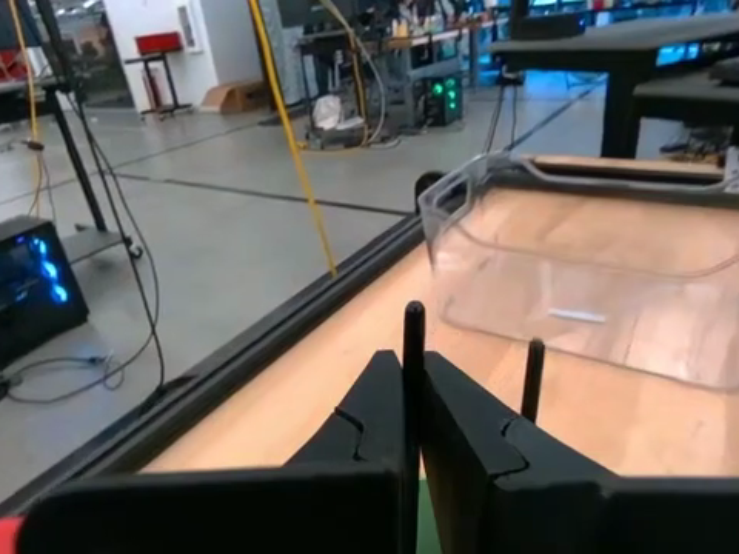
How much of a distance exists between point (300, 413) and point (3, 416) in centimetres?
185.2

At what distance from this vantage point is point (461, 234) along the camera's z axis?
0.38m

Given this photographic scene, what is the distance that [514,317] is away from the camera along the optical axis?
0.38 metres

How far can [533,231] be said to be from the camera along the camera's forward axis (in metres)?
0.56

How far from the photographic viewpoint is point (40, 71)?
89.25 inches

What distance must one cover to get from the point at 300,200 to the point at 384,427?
3.24 metres

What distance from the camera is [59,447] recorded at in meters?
1.52

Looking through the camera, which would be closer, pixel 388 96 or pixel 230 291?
pixel 230 291

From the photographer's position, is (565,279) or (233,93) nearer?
(565,279)

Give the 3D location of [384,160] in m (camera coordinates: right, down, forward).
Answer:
(0.111, -0.890, 3.836)

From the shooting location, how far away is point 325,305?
45.0 cm

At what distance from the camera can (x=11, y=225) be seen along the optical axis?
2.00m

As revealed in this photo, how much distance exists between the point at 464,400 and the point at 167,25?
6.55 m

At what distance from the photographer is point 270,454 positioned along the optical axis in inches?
12.43

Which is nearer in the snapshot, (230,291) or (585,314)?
(585,314)

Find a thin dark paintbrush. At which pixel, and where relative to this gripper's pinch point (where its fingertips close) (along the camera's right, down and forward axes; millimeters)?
(413, 383), offset (-1, -1, -18)

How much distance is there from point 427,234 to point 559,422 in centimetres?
16.8

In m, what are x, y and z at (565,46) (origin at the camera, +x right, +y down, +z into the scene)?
(0.423, -0.496, 1.075)
